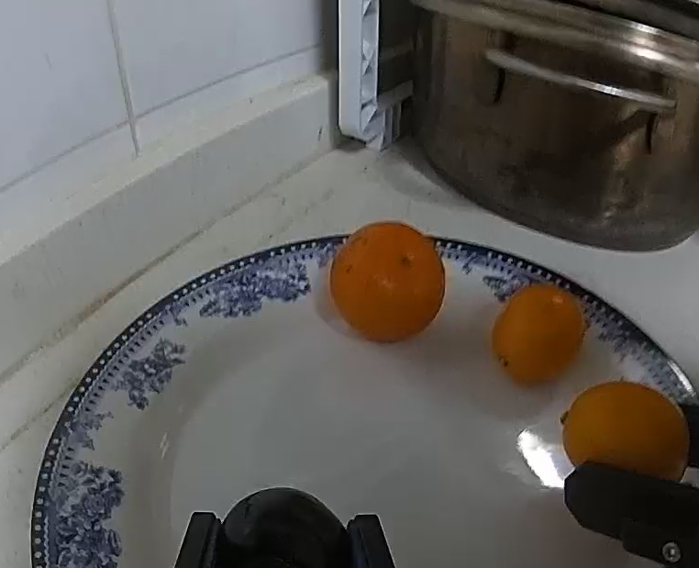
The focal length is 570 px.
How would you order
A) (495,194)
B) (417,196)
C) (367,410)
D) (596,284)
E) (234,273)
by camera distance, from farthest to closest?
(417,196), (495,194), (596,284), (234,273), (367,410)

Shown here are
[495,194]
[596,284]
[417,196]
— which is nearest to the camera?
[596,284]

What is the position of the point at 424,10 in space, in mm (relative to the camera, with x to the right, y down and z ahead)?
(37, -129, 242)

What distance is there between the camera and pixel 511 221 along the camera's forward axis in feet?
0.891

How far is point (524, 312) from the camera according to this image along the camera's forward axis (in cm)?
17.8

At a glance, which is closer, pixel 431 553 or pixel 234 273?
pixel 431 553

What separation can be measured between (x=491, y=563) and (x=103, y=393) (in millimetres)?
127

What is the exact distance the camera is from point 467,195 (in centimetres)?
28.4

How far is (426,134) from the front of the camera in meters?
0.289

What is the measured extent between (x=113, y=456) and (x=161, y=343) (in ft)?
0.152

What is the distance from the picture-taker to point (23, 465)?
0.154 m

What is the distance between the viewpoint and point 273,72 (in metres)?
0.279

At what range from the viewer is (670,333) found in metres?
0.215

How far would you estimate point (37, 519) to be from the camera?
12.6 centimetres

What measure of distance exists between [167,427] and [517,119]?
0.617 feet

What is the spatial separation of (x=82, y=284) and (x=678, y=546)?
0.698 ft

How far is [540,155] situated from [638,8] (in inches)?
3.24

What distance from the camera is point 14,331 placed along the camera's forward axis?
182 millimetres

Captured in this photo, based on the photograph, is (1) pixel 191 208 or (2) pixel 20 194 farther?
(1) pixel 191 208

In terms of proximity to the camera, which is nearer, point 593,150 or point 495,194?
point 593,150

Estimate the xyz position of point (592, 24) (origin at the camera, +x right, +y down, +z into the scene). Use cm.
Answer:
(9.5, -10.3, 18.8)

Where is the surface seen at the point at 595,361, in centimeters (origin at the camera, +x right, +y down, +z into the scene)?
(8.8, 2.4, 18.6)

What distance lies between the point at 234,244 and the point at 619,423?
0.176 m
